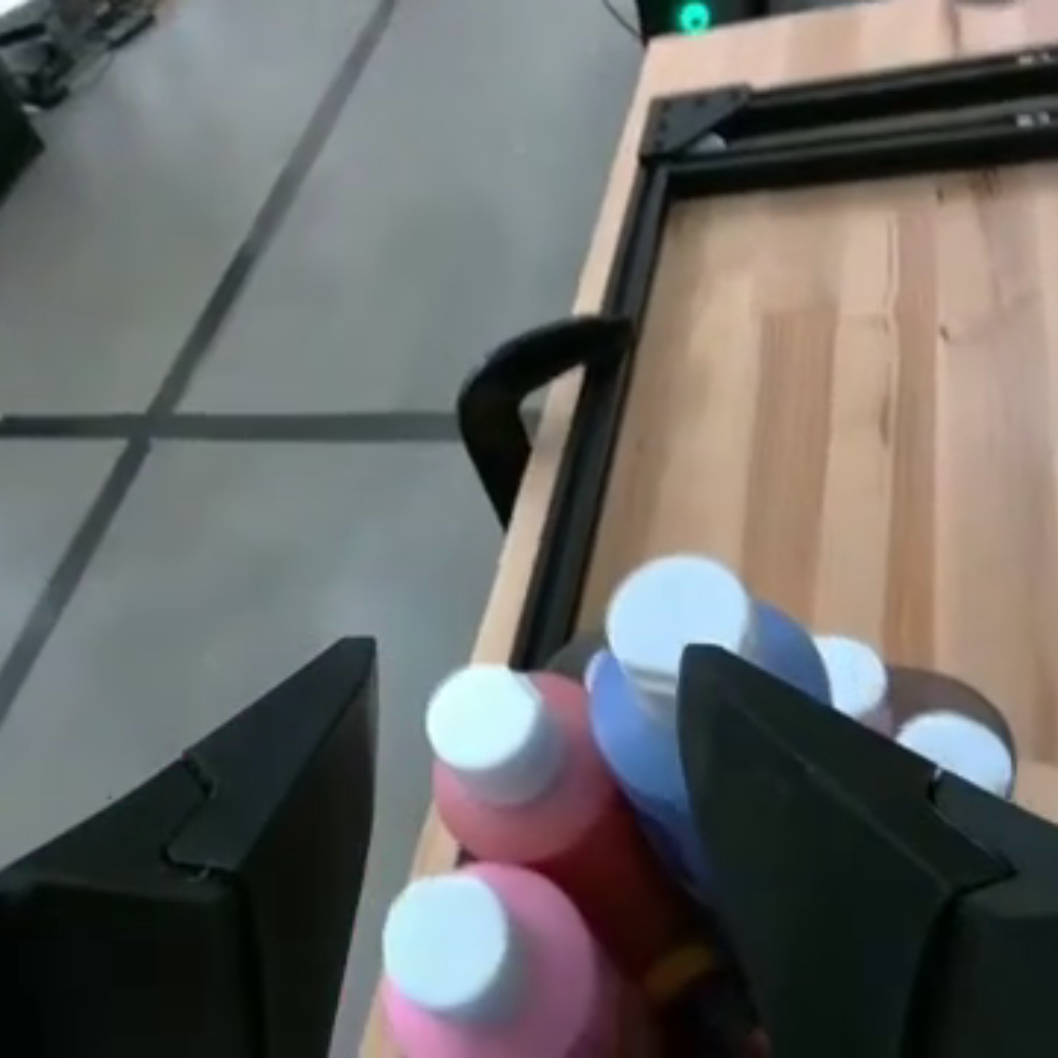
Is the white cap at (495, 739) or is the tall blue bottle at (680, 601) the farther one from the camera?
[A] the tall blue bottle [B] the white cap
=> B
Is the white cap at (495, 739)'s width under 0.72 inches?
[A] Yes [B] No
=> B
